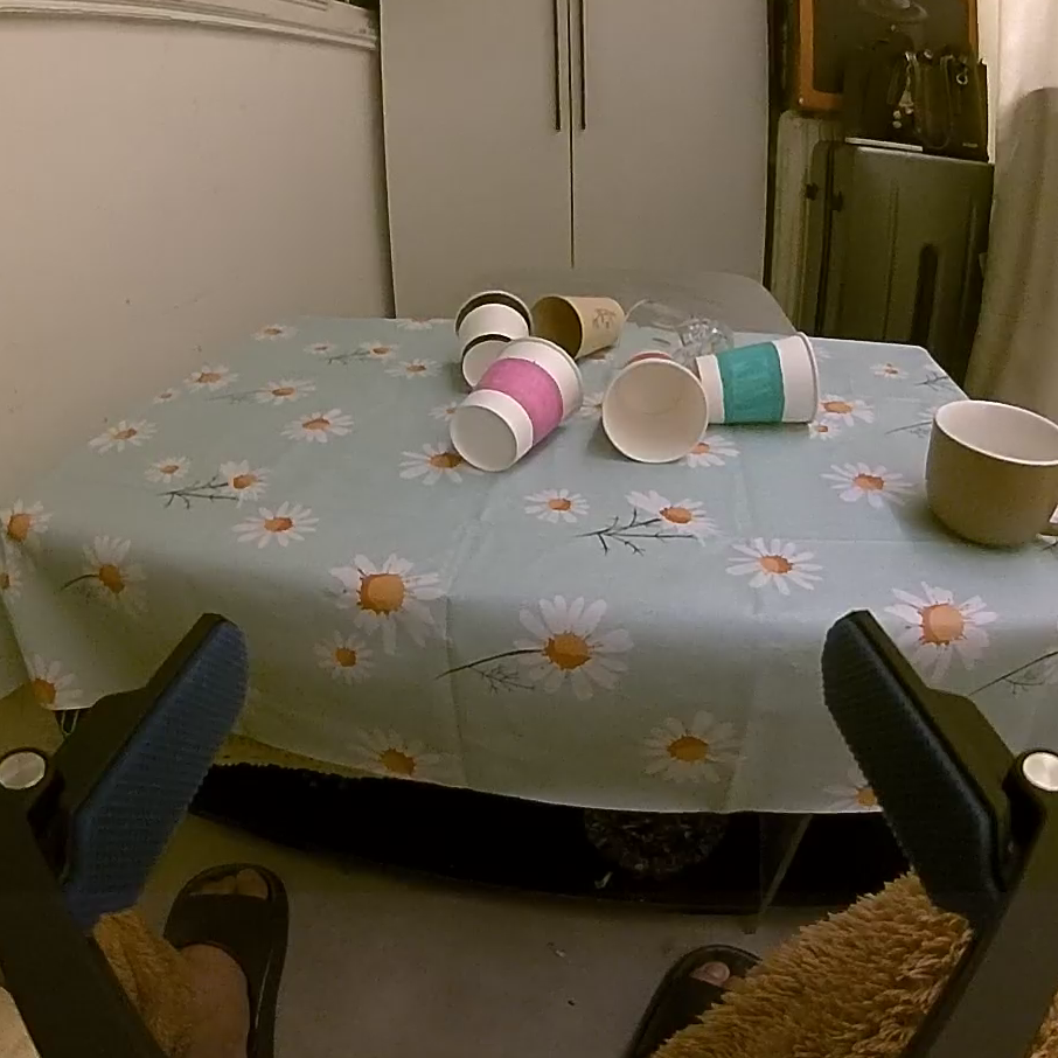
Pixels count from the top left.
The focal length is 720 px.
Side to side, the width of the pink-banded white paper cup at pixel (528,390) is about 6.2 centimetres.
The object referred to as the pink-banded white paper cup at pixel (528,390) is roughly 11.0 centimetres long.
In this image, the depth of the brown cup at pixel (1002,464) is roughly 34.6 centimetres.
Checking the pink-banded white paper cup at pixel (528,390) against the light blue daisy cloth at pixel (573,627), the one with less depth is the light blue daisy cloth.
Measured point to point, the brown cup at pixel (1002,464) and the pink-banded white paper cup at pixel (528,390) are 31.5 centimetres apart.
